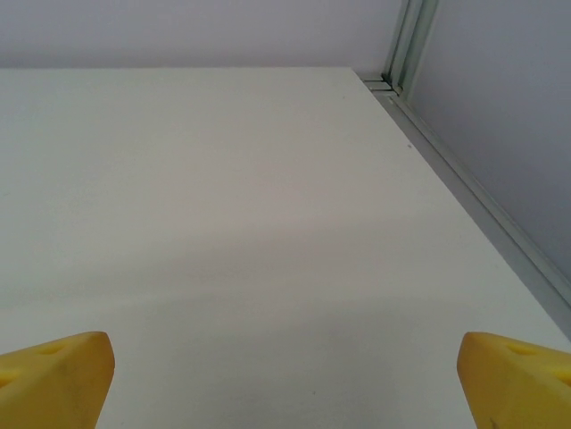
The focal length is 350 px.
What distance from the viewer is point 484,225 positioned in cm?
30.4

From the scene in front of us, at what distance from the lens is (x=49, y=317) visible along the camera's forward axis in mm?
198

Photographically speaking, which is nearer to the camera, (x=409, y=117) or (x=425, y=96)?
(x=409, y=117)

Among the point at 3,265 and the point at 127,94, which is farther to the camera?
the point at 127,94

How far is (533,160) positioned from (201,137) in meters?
0.317

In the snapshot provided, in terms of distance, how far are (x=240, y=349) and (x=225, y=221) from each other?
99 millimetres

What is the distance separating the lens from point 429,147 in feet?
1.240

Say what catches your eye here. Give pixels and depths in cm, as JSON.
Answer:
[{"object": "metal frame rail", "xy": [482, 197], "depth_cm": 33.8}]

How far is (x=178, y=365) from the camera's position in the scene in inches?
7.27

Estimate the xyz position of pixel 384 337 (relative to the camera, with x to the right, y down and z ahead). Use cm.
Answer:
(5.8, 7.2, 20.4)

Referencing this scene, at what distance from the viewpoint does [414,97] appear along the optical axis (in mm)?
504

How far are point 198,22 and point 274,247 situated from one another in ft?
1.133

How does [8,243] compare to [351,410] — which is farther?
[8,243]

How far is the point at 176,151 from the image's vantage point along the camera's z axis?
317 millimetres

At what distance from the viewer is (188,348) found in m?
0.192

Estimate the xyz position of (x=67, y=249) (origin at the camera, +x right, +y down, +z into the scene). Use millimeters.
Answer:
(-148, 24, 232)

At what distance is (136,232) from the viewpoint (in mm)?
247

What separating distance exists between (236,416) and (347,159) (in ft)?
0.762
